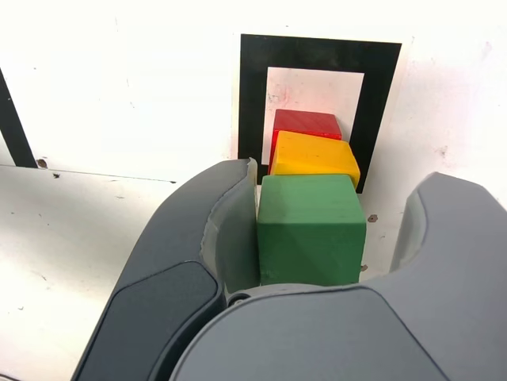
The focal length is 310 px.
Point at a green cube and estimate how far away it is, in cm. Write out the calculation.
Location: (310, 221)
Endpoints: (257, 230), (365, 230)
Size in the image = 365 - 257 = 108 px
Actual size: about 4.0 cm
Depth = focal length * actual size / size in the image = 310 * 4.0 / 108 = 11.5 cm
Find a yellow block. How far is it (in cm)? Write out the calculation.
Location: (302, 154)
Endpoints: (275, 152), (356, 164)
Size in the image = sqrt((356 - 275)^2 + (164 - 152)^2) = 82 px
Actual size: about 4.0 cm
Depth = focal length * actual size / size in the image = 310 * 4.0 / 82 = 15.1 cm
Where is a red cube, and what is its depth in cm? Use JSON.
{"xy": [303, 122], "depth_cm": 19.3}
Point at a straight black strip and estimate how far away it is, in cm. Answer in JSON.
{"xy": [13, 132], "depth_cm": 24.2}
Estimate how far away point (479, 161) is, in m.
0.217
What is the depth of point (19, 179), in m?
0.266
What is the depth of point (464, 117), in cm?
20.3
